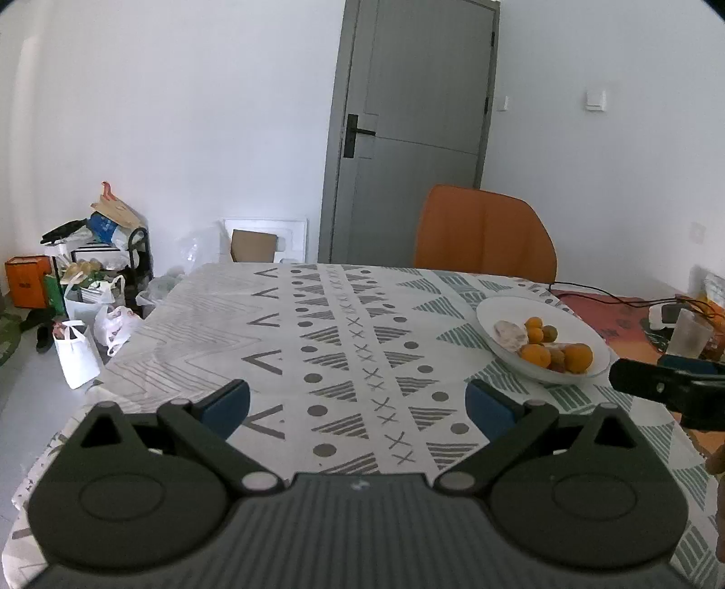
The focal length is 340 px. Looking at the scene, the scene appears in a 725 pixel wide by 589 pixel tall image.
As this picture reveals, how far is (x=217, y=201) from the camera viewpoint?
159.5 centimetres

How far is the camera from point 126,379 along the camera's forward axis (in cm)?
27.3

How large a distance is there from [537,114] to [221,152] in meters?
1.531

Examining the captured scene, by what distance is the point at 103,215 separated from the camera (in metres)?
1.344

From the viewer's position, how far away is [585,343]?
0.400 meters

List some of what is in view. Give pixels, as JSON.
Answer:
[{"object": "clear cup", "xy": [689, 335]}]

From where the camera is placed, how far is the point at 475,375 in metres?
0.353

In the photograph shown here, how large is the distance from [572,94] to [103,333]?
2224 millimetres

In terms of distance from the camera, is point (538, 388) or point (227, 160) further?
point (227, 160)

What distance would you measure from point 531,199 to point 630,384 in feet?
4.683

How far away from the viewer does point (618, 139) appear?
0.781 meters

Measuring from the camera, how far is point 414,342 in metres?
0.407

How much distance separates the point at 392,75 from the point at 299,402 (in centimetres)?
170.3

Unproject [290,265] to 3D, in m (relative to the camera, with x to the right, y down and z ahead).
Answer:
(-0.124, -0.066, 0.593)

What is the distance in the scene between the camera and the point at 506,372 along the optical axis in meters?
0.361

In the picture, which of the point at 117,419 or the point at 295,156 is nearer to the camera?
the point at 117,419

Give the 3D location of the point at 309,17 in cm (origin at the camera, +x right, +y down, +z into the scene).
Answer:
(-25.2, -143.8, 123.2)

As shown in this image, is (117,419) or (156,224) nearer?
(117,419)
